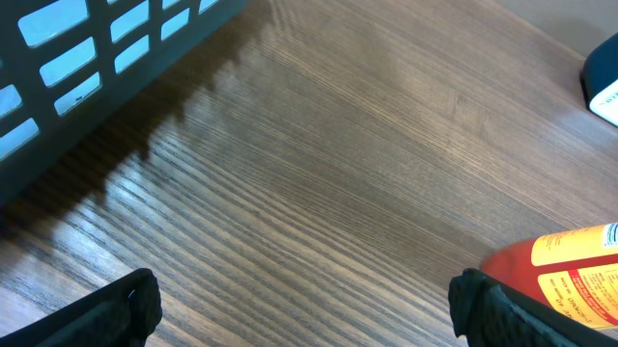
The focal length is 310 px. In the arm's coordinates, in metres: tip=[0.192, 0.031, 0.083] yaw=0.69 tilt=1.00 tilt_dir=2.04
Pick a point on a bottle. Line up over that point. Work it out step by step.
Bottle: pixel (558, 266)
Going straight down, the gripper lands at: (252, 313)
Error right in the image: about 0.167 m
Error up in the image: about 0.026 m
Image right, in the arm's axes = (cos(yaw), sin(yaw)) = (cos(0.69), sin(0.69)) = (0.771, 0.637)
Image up, in the arm's axes = (-sin(yaw), cos(yaw)) = (-0.637, 0.771)
Move = error right * image right + error up * image up = 0.167 * (0.771, 0.637) + 0.026 * (-0.637, 0.771) = (0.112, 0.126) m
Goal = tip + move = (0.192, 0.031) + (0.112, 0.126) = (0.304, 0.157) m
Length of the move = sqrt(0.112^2 + 0.126^2) = 0.169 m
Lined up to begin with (within 0.02 m)? 0.169 >= 0.02, so no
